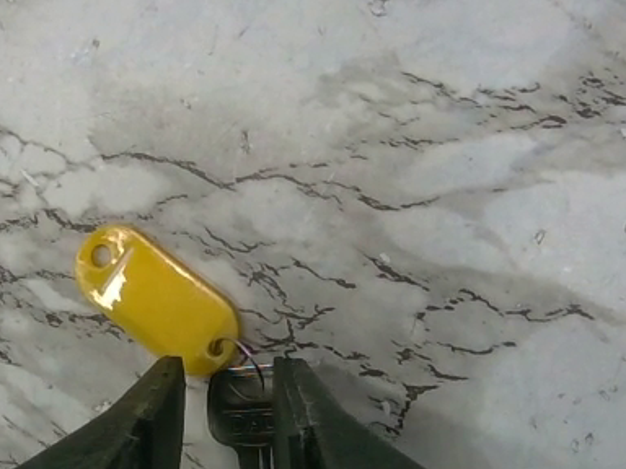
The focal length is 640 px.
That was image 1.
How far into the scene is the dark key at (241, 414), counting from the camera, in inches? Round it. 6
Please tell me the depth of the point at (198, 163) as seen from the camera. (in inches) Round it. 6
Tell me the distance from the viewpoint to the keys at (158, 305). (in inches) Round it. 6
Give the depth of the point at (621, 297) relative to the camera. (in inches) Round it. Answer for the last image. 6
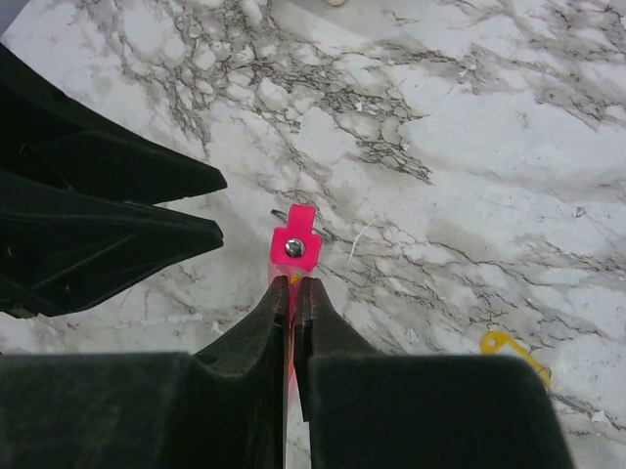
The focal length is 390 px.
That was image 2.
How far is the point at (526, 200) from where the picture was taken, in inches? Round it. 11
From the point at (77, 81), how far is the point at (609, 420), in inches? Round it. 22
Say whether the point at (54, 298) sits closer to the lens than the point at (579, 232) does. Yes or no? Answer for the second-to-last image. No
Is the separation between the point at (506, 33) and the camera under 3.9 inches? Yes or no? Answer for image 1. No
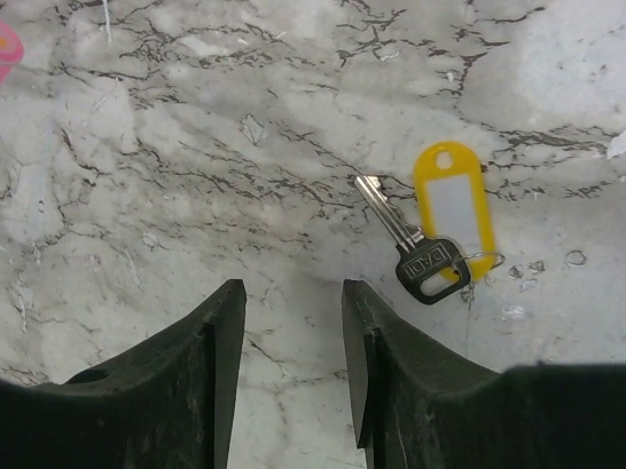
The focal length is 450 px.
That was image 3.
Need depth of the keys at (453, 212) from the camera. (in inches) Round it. 6
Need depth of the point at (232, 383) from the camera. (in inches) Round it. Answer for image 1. 6
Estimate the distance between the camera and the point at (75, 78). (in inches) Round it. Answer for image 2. 17
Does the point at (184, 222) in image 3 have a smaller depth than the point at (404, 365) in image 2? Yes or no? No
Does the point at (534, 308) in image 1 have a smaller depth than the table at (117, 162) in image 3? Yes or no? Yes
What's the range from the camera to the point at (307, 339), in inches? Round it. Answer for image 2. 3
